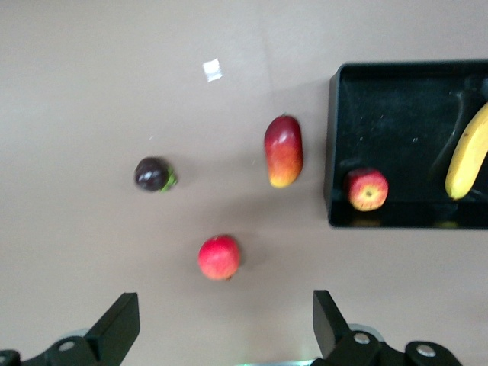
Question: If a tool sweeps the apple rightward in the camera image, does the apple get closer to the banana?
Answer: yes

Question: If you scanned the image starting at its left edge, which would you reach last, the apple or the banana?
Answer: the banana

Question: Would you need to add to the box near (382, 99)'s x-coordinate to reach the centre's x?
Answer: no

